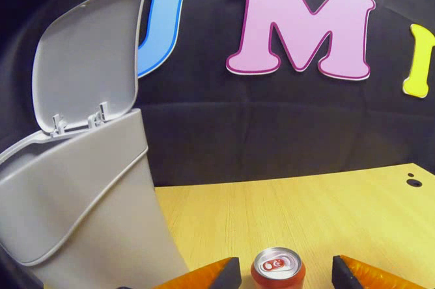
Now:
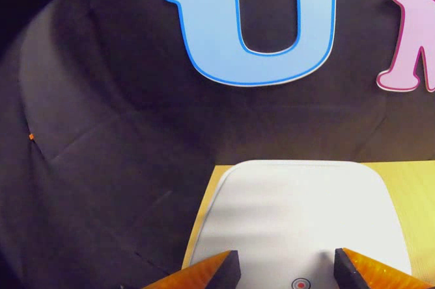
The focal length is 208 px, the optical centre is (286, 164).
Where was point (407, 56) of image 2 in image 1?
[257, 34]
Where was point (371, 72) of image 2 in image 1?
[222, 59]
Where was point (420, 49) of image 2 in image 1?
[273, 24]
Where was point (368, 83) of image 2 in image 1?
[221, 71]
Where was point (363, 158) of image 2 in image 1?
[250, 173]
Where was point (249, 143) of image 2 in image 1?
hidden
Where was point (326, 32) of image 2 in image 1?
[171, 28]
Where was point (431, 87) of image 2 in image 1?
[299, 66]
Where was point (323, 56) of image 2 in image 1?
[169, 50]
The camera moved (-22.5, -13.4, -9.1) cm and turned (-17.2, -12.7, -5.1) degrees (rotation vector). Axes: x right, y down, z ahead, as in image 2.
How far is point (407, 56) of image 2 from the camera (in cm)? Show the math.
Same point in image 1: (257, 34)
Lens distortion: too large to triangulate
Estimated depth ≈ 34.4 cm
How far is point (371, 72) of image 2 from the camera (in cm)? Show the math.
Same point in image 1: (222, 59)
Lens distortion: too large to triangulate
Estimated depth ≈ 39.2 cm
